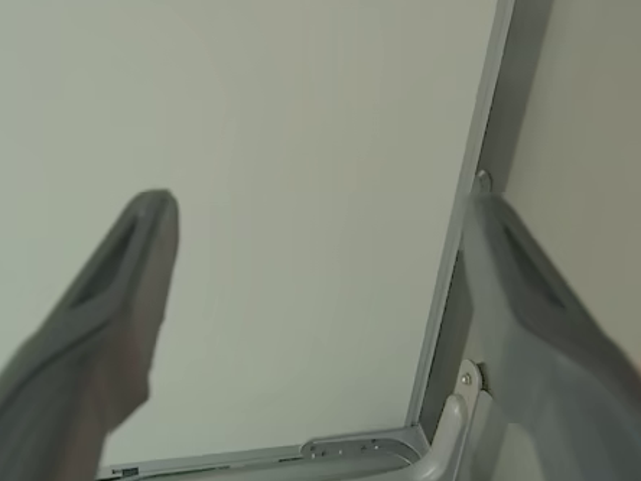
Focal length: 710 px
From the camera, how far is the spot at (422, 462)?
95.8 cm.

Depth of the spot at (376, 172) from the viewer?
83.2 cm.

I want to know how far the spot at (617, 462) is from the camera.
7.1 cm.

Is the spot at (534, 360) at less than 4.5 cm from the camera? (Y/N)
N.

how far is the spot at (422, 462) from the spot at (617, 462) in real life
93.2 cm.

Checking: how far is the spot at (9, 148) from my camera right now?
71.1 cm.

